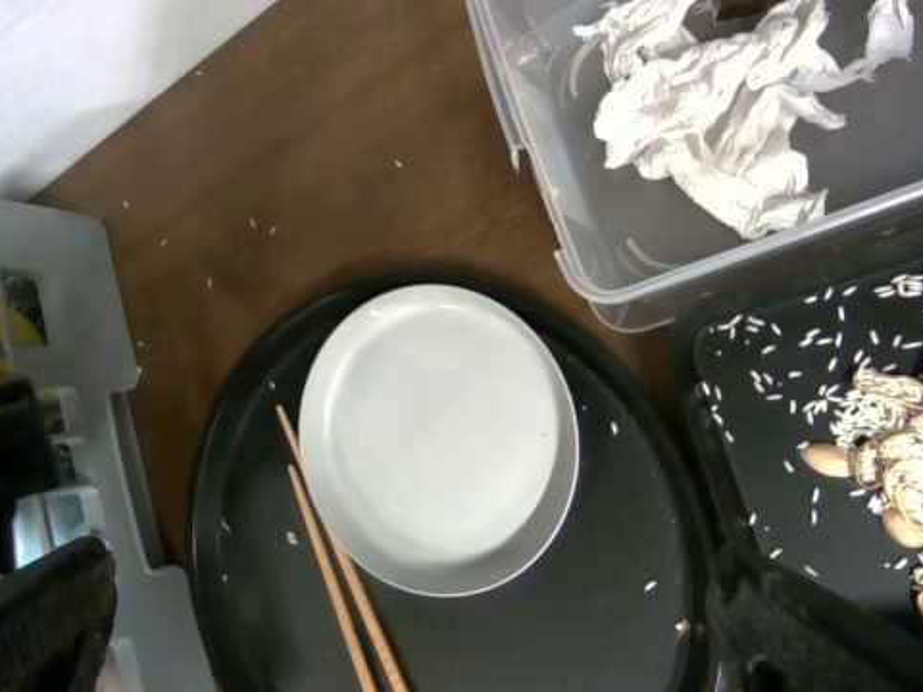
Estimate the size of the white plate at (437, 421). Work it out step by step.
Real size ~ 18.9 cm
Edge pixels: (438, 287), (438, 594)
Size in the image = 594 - 287 = 307 px
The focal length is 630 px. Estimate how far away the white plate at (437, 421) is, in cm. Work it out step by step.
Depth = focal length * real size / size in the image = 630 * 18.9 / 307 = 38.8 cm
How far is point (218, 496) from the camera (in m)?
0.47
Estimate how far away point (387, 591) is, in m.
0.41
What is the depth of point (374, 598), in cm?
41.1
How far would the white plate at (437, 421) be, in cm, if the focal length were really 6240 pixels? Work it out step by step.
Depth = focal length * real size / size in the image = 6240 * 18.9 / 307 = 384.2 cm
